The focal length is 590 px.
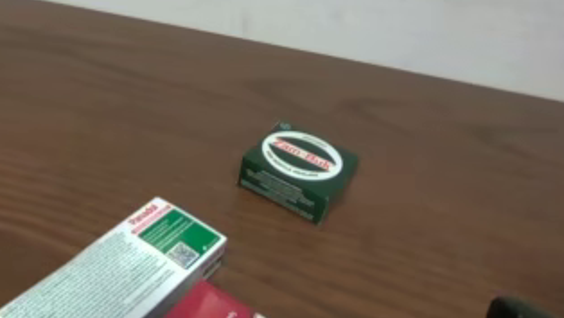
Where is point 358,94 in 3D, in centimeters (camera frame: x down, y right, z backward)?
(-6.1, 6.9, -56.0)

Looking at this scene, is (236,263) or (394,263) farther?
(394,263)

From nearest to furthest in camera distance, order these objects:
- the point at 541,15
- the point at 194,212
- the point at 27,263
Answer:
the point at 27,263 → the point at 194,212 → the point at 541,15

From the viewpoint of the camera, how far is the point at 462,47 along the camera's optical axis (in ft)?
1.972

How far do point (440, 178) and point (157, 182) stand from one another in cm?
21.7

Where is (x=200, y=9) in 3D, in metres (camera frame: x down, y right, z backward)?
(-0.156, -0.086, -0.597)

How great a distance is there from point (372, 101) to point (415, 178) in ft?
0.375

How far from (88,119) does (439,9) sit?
1.150ft

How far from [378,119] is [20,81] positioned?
1.015 ft

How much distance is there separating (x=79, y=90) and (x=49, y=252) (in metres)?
0.188

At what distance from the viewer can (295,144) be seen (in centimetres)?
41.4

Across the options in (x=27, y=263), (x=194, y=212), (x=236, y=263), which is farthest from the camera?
(x=194, y=212)

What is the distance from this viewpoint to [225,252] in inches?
13.92

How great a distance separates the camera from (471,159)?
50.0 cm

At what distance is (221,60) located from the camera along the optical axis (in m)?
0.565

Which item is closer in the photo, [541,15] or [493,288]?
[493,288]

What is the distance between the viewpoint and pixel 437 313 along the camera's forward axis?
13.82 inches

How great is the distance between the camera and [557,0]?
0.571 metres

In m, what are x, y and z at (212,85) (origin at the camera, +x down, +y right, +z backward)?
(-0.066, -0.063, -0.520)

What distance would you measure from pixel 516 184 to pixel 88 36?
1.314 ft

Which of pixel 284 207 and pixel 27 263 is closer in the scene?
pixel 27 263

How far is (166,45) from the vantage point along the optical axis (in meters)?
0.570

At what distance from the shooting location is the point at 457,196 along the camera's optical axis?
17.77 inches
